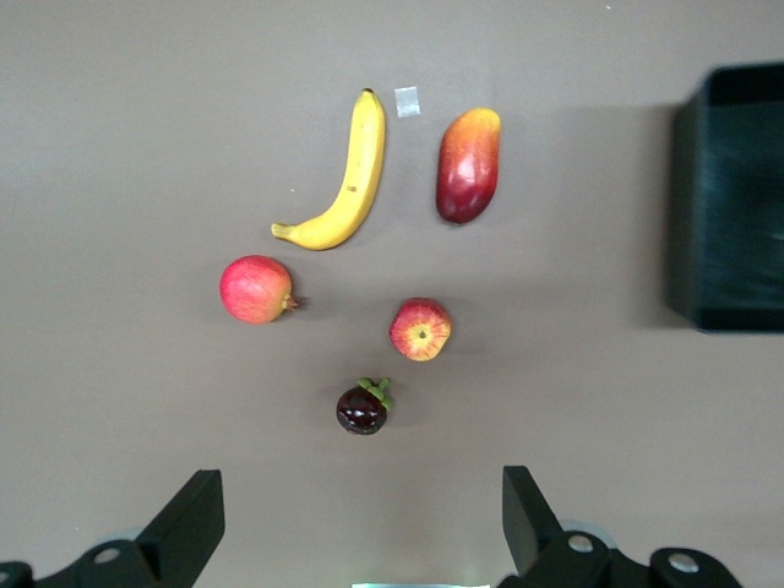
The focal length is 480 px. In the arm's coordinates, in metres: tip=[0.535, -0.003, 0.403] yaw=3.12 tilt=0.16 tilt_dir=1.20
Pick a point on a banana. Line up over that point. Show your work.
Banana: pixel (327, 229)
Where the gripper would land: (406, 268)
Offset right in the image ≈ -0.085 m
Offset up in the image ≈ 0.050 m
Image right, in the arm's axes = (cos(yaw), sin(yaw)) = (cos(3.12), sin(3.12)) = (-1.000, 0.022)
Image up, in the arm's axes = (-sin(yaw), cos(yaw)) = (-0.022, -1.000)
Move = offset right × image right + offset up × image up = -0.085 × (-1.000, 0.022) + 0.050 × (-0.022, -1.000) = (0.084, -0.052) m
New position = tip + move = (0.535, -0.003) + (0.084, -0.052) = (0.619, -0.055) m
Distance to move = √(0.084² + (-0.052)²) = 0.099 m
Lined up before the move (within 0.02 m)? 0.099 ≥ 0.02, so no
